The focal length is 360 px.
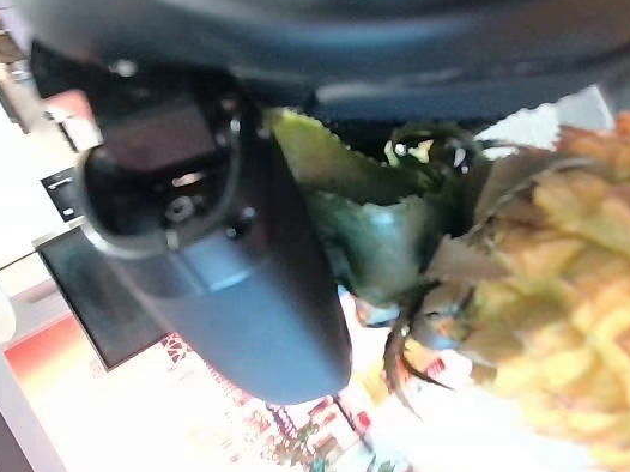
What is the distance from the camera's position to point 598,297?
7.4cm

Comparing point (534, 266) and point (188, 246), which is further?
point (534, 266)

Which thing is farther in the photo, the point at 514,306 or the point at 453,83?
the point at 514,306

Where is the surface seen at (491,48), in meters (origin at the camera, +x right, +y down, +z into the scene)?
(0.024, -0.025, 0.048)

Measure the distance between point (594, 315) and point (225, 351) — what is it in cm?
8.0

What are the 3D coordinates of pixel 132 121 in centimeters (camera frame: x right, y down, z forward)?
(-2.6, -1.6, 5.2)

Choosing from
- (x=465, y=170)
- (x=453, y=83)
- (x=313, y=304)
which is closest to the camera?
(x=453, y=83)

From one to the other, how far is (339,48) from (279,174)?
0.02m

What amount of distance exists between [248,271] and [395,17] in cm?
4.2

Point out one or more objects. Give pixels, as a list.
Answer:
- green leaves (374, 229)

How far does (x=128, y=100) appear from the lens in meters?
0.05

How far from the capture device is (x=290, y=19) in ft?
0.15

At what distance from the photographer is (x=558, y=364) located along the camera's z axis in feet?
0.26

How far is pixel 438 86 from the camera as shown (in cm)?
5.5

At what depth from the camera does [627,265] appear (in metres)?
0.07

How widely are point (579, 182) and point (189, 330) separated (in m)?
0.09

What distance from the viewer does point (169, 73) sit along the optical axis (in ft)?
0.17

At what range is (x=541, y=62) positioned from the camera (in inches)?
2.09
